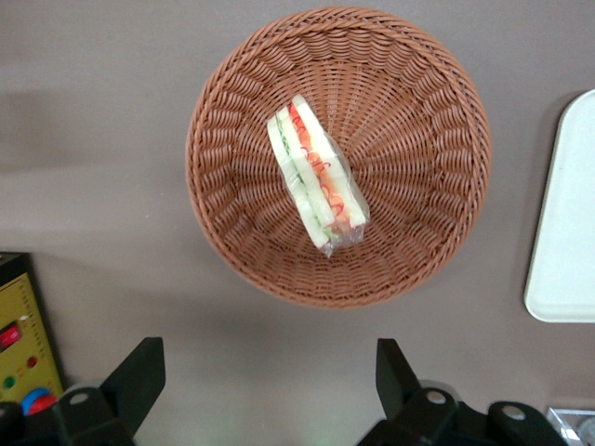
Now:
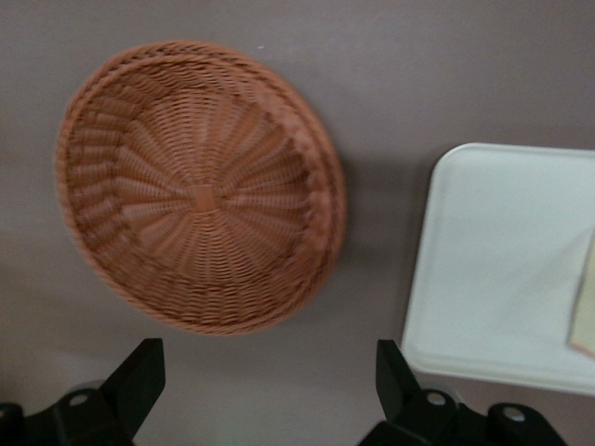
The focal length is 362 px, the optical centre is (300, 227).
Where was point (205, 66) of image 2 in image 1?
[348, 33]
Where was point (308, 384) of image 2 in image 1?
[425, 350]
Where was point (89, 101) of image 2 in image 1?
[227, 80]
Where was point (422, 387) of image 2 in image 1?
on the gripper
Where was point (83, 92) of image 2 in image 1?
[222, 71]
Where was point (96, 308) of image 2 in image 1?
[205, 300]
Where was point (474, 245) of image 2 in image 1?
out of view
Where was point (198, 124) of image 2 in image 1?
[324, 97]
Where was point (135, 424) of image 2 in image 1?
on the gripper
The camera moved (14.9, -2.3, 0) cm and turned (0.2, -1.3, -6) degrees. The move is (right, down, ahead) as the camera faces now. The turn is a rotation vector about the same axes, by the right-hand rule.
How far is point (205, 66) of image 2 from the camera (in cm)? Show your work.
In image 1: (348, 33)
Lens distortion: small
Without the rotation = (348, 33) rotated by (-0.2, 1.3, 6) degrees = (376, 40)
Parallax in x = 376 - 205 = 171 px
Pixels from centre = 376 - 300 = 76 px
Depth = (focal length * move right - pixels from centre * move ahead) / parallax = (362 * 14.9 - 76 * 0) / 171 = (5393.8 - 0) / 171 = 5393.8 / 171 = 31.5 cm
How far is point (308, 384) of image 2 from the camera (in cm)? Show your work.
In image 1: (425, 350)
Lens distortion: small
Without the rotation = (425, 350) rotated by (-0.2, 1.3, 6) degrees = (421, 365)
Parallax in x = 421 - 308 = 113 px
Pixels from centre = 421 - 300 = 121 px
Depth = (focal length * move right - pixels from centre * move ahead) / parallax = (362 * 14.9 - 121 * 0) / 113 = (5393.8 - 0) / 113 = 5393.8 / 113 = 47.7 cm
